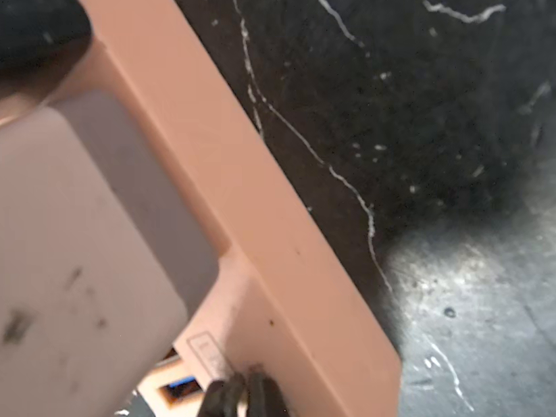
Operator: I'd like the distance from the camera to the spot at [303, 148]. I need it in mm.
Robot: 102 millimetres.
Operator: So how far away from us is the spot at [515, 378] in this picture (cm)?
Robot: 11.3 centimetres.
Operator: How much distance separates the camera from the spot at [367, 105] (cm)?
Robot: 9.4 centimetres.
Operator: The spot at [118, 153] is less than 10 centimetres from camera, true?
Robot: Yep.
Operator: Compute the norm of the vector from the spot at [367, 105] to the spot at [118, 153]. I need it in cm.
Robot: 5.1 centimetres.
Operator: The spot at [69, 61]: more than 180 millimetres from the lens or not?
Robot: Nope.
